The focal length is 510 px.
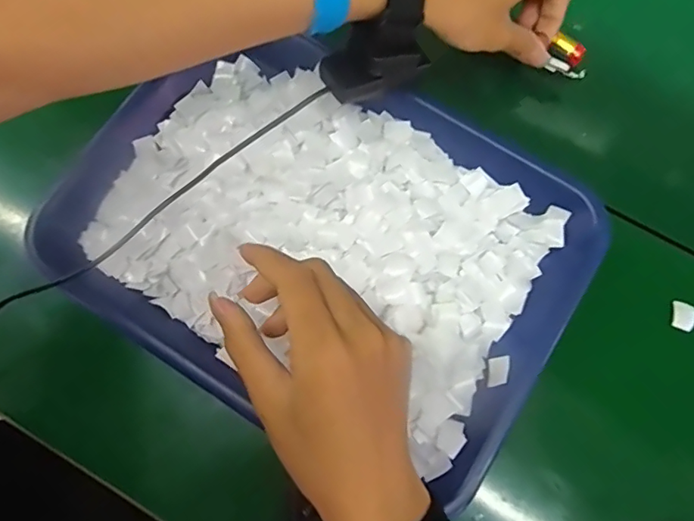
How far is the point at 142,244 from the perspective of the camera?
362mm

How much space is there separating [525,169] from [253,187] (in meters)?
0.194

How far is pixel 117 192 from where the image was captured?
0.375m

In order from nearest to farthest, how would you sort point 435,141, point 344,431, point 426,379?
1. point 344,431
2. point 426,379
3. point 435,141

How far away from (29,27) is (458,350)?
296 millimetres

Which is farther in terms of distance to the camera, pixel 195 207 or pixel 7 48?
pixel 195 207

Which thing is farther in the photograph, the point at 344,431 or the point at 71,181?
the point at 71,181

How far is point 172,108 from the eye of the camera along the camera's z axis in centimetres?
38.4

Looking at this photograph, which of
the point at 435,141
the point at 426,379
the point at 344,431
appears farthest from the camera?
the point at 435,141

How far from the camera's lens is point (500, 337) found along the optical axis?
13.86 inches

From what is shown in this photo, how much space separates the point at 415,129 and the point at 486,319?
147 mm

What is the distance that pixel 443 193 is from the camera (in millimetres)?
370

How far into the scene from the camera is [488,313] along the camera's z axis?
35.4cm

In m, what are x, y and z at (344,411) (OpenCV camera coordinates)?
(-0.001, 0.066, 0.222)

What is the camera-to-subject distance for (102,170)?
1.216 ft

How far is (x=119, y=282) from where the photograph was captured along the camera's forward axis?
14.08 inches

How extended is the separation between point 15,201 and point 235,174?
19.4 centimetres

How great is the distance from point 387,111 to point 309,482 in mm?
264

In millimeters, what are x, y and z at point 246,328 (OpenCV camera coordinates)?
(-50, 34, 259)

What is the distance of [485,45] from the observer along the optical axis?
33.1 cm

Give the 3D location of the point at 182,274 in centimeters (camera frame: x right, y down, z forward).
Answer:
(-11.3, 1.0, 35.4)

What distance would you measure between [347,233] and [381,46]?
0.126 m

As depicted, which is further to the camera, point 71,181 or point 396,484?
point 71,181
